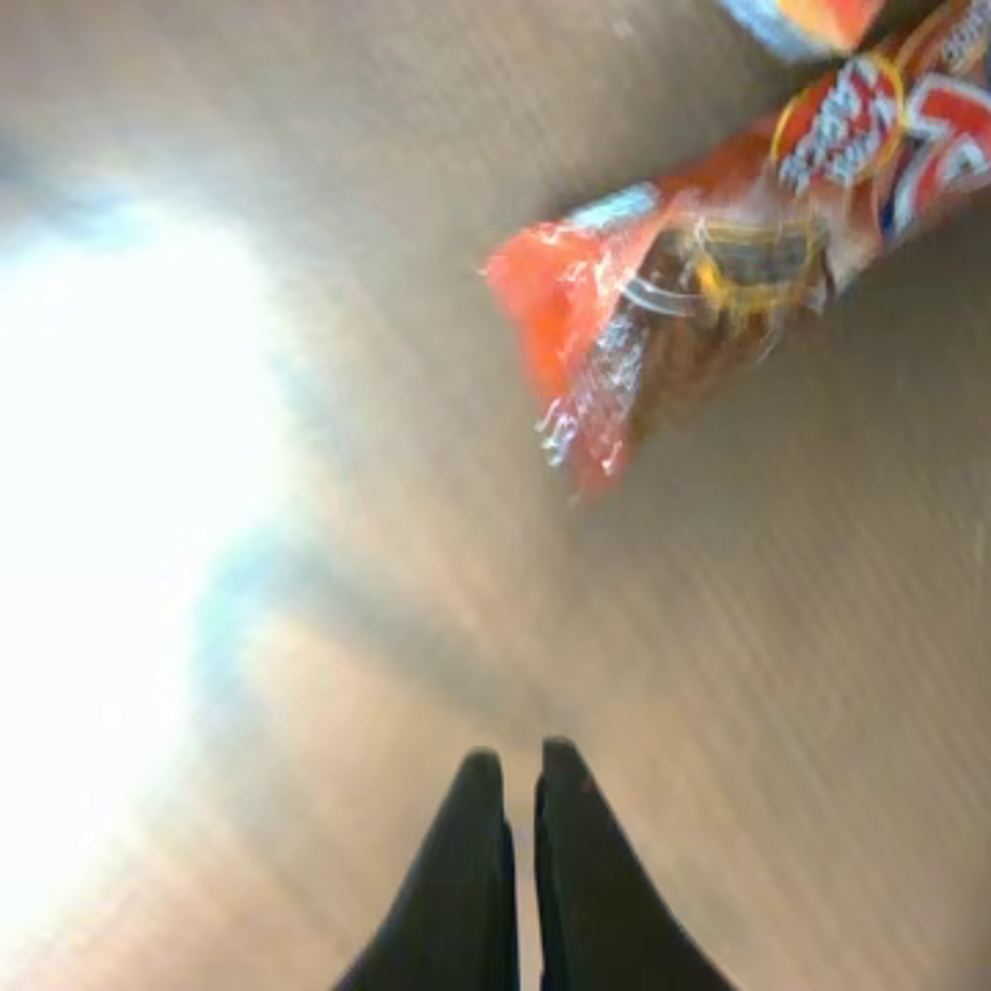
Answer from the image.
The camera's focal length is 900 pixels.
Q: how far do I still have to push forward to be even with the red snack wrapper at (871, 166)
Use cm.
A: 10.8cm
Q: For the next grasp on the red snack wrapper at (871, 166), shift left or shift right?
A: right
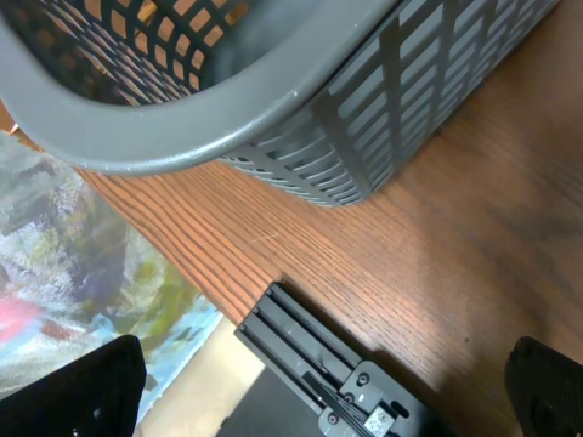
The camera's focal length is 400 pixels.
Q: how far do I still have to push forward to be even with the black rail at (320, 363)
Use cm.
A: 17.4cm
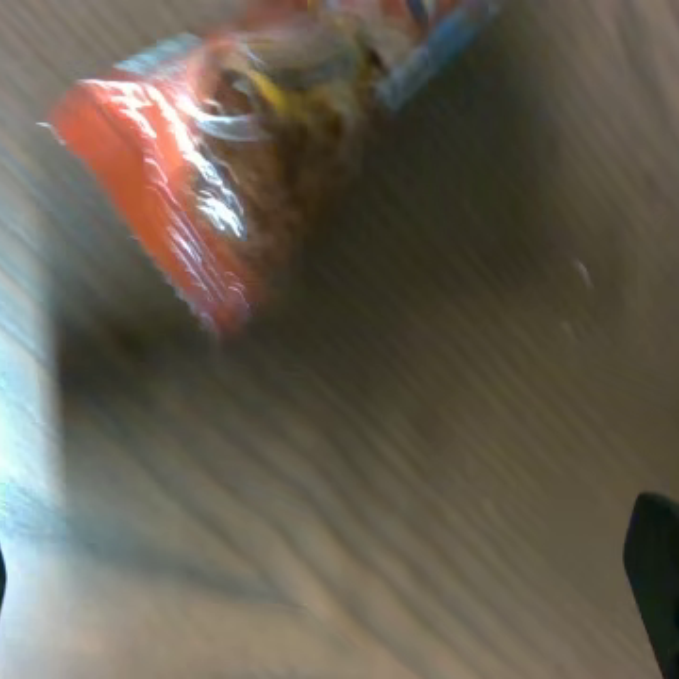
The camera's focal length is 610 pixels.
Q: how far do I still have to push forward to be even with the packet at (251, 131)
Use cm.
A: 5.4cm
